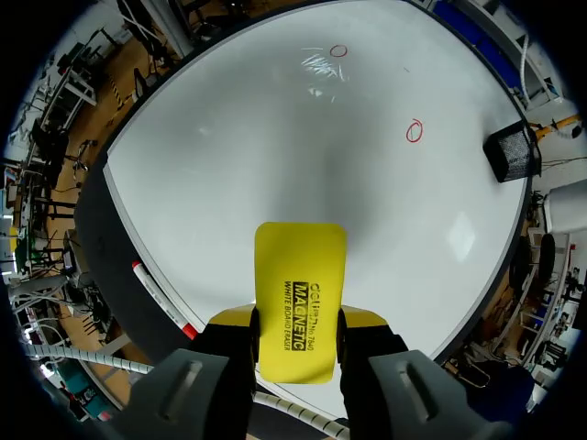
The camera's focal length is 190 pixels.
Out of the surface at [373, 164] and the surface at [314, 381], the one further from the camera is the surface at [373, 164].
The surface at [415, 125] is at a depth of 19 cm.
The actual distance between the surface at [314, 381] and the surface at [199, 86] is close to 33 cm.
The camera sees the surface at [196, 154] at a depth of 18 cm.
